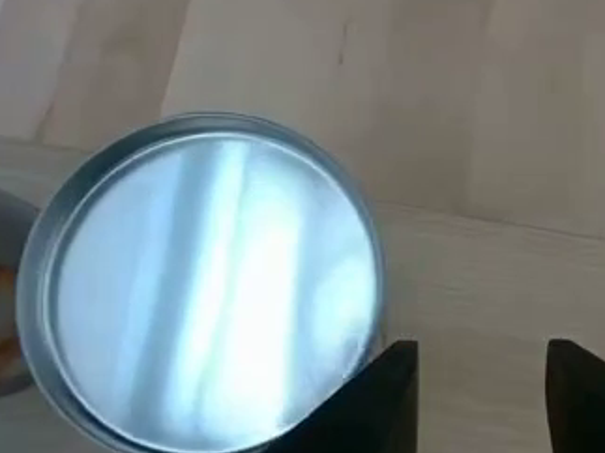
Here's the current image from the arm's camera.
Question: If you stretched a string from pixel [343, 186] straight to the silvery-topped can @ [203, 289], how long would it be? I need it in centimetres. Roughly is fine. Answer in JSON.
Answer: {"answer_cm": 3}

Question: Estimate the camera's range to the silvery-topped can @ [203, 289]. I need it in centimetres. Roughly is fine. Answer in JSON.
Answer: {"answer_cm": 12}

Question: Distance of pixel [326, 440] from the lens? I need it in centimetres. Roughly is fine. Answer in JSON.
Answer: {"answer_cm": 7}

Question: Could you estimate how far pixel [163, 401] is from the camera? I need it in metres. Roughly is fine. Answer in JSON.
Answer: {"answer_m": 0.12}

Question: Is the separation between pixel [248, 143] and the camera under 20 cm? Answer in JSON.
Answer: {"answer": true}

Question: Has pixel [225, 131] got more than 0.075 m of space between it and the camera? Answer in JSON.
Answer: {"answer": true}

